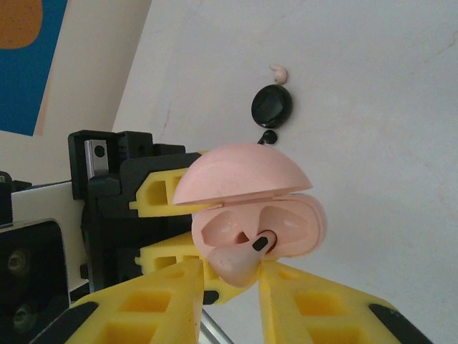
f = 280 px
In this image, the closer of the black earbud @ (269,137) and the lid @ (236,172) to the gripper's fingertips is the lid.
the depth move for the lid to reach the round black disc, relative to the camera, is farther
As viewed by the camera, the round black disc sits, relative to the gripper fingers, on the right.
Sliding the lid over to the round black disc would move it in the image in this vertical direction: up.
